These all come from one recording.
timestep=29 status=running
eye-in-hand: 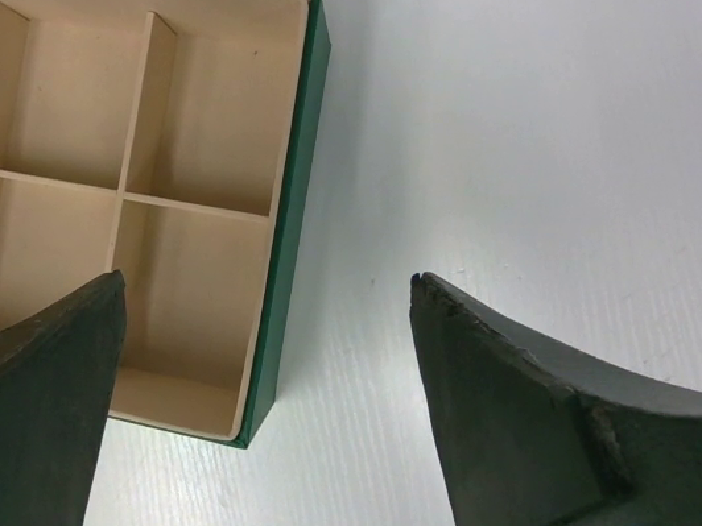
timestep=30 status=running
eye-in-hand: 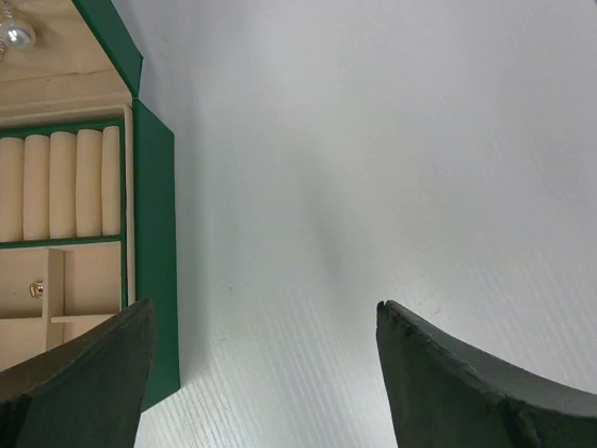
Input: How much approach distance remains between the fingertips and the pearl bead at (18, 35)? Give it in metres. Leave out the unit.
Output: 0.143
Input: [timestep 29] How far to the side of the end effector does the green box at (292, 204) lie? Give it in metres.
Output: 0.010 to the right
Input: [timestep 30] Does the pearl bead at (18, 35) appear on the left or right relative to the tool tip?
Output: left
